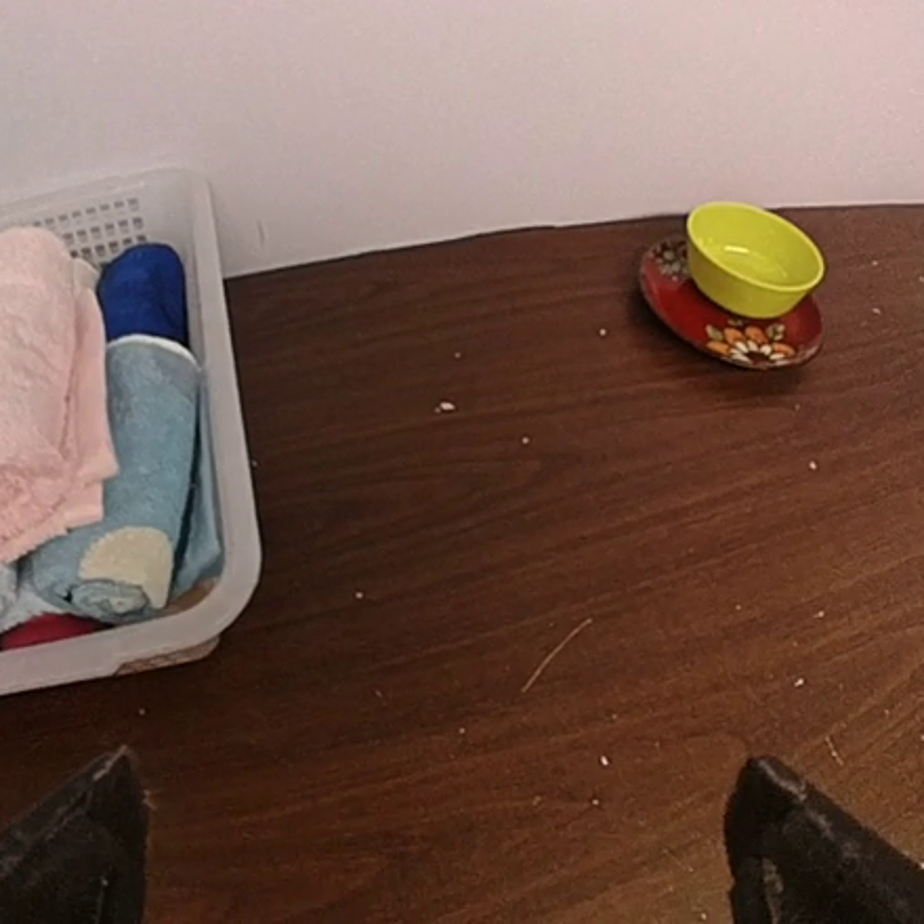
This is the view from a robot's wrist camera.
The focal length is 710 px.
The left-right offset of the pink towel at pixel (7, 463) with respect to the end effector is 143 millimeters left.
The distance between the lens and the pink towel at pixel (7, 463) is 207 millimeters.
